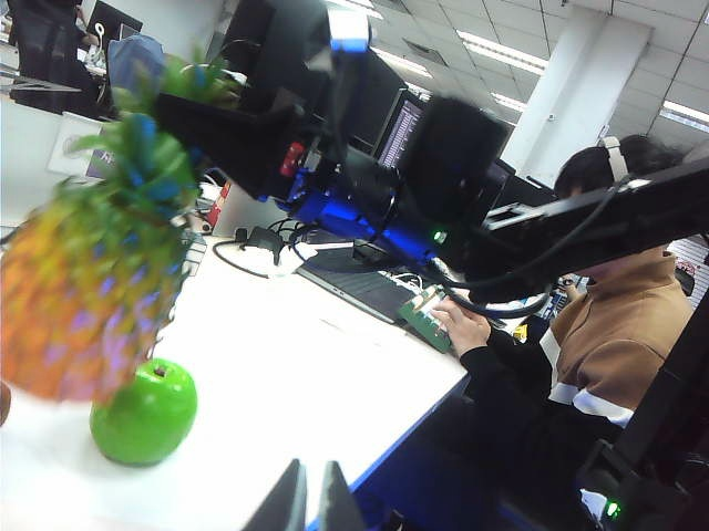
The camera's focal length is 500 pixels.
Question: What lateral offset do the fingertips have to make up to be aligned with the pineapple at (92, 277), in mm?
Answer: left: 136 millimeters

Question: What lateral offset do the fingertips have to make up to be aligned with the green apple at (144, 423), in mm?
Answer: left: 159 millimeters

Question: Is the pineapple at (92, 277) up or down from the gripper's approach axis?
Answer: down

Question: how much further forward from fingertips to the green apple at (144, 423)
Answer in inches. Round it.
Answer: 8 inches

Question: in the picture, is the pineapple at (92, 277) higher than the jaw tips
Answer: yes

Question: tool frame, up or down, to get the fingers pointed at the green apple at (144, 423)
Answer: down

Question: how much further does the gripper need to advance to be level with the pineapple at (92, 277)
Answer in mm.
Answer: 165 millimeters

